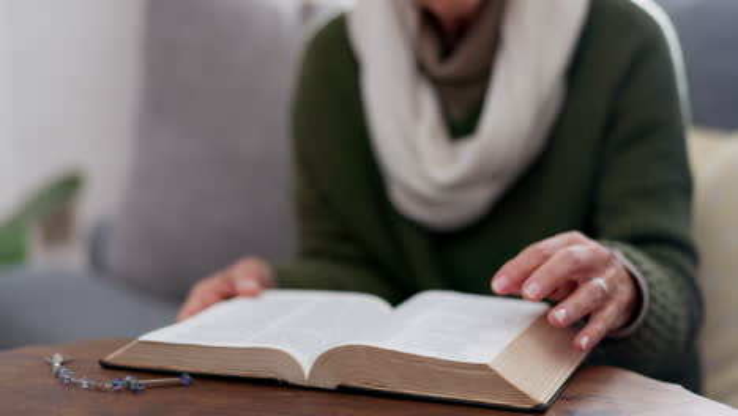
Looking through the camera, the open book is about 0.94 meters away.
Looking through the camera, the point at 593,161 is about 1.34 meters away.
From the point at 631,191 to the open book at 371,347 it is 0.42 meters.
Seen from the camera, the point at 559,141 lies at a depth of 1.36 meters.
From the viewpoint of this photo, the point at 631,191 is 1.27 meters away.
